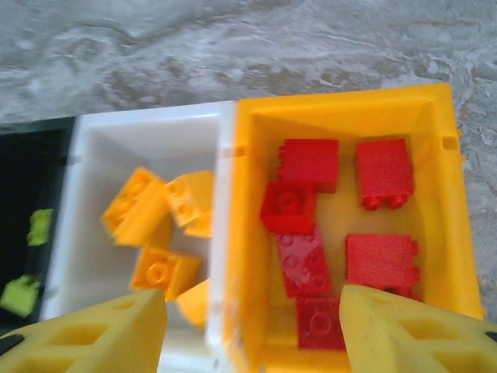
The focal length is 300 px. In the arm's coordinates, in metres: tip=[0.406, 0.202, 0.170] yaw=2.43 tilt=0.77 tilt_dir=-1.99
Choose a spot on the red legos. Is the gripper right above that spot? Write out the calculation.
Red legos: at (303, 260)
Where the gripper would land: (301, 288)
Error right in the picture ≈ 0.003 m
Error up in the picture ≈ 0.018 m
Picture right, in the arm's axes = (cos(yaw), sin(yaw)) = (cos(2.43), sin(2.43)) = (-0.757, 0.653)
Picture up, in the arm's axes = (-sin(yaw), cos(yaw)) = (-0.653, -0.757)
Move = error right × picture right + error up × picture up = 0.003 × (-0.757, 0.653) + 0.018 × (-0.653, -0.757) = (-0.014, -0.012) m
Goal = tip + move = (0.406, 0.202) + (-0.014, -0.012) = (0.392, 0.190) m
Length of the move = √((-0.014)² + (-0.012)²) = 0.018 m
Lined up (within 0.02 m)? 0.018 < 0.02, so yes
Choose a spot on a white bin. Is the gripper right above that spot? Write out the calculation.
White bin: at (147, 128)
Where the gripper would land: (301, 288)
Error right in the picture ≈ -0.094 m
Error up in the picture ≈ 0.109 m
Picture right, in the arm's axes = (cos(yaw), sin(yaw)) = (cos(2.43), sin(2.43)) = (-0.757, 0.653)
Picture up, in the arm's axes = (-sin(yaw), cos(yaw)) = (-0.653, -0.757)
Move = error right × picture right + error up × picture up = -0.094 × (-0.757, 0.653) + 0.109 × (-0.653, -0.757) = (0.000, -0.144) m
Goal = tip + move = (0.406, 0.202) + (0.000, -0.144) = (0.406, 0.058) m
Length of the move = √(0.000² + (-0.144)²) = 0.144 m
Lined up (within 0.02 m)? 0.144 ≥ 0.02, so no
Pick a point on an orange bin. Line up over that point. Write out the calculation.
Orange bin: at (334, 105)
Where the gripper would land: (301, 288)
Error right in the picture ≈ 0.032 m
Error up in the picture ≈ 0.102 m
Picture right, in the arm's axes = (cos(yaw), sin(yaw)) = (cos(2.43), sin(2.43)) = (-0.757, 0.653)
Picture up, in the arm's axes = (-sin(yaw), cos(yaw)) = (-0.653, -0.757)
Move = error right × picture right + error up × picture up = 0.032 × (-0.757, 0.653) + 0.102 × (-0.653, -0.757) = (-0.091, -0.056) m
Goal = tip + move = (0.406, 0.202) + (-0.091, -0.056) = (0.315, 0.146) m
Length of the move = √((-0.091)² + (-0.056)²) = 0.107 m
Lined up already (within 0.02 m)? 0.107 ≥ 0.02, so no
